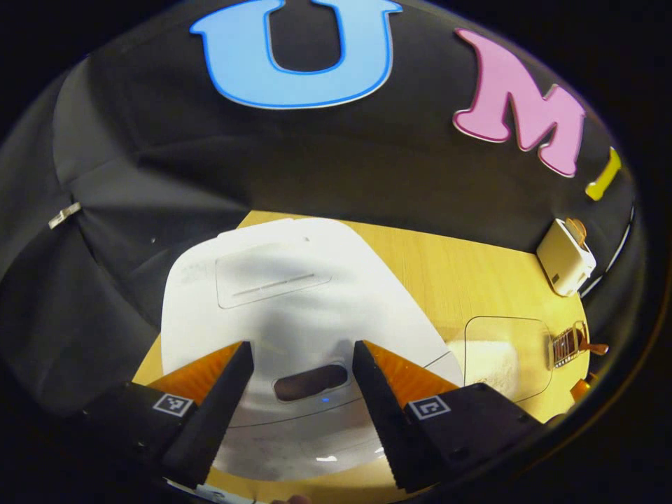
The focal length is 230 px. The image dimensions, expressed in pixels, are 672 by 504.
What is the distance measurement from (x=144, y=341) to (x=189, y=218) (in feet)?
1.652

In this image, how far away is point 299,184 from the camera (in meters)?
0.470

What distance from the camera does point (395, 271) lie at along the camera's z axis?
0.478 meters

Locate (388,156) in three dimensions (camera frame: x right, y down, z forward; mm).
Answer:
(100, -195, 367)

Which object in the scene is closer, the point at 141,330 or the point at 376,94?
the point at 376,94

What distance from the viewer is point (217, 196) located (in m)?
0.520

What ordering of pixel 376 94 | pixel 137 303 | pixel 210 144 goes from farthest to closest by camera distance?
pixel 137 303, pixel 210 144, pixel 376 94

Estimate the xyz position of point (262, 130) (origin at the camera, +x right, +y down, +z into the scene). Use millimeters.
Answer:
(-124, -251, 334)

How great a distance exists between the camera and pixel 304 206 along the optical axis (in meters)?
0.550

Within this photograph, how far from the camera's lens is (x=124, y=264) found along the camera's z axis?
42.8 cm

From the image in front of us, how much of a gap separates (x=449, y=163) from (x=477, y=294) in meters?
0.322

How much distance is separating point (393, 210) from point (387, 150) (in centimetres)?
17.7

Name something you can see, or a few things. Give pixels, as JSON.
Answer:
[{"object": "dark oval panel", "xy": [310, 381]}, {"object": "white rice cooker", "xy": [292, 294]}]

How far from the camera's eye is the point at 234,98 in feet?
0.856

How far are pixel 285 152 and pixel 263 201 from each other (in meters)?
0.200

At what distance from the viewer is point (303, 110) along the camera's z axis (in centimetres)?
29.7

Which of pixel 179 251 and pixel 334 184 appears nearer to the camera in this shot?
pixel 334 184

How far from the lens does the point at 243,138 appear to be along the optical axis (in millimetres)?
349
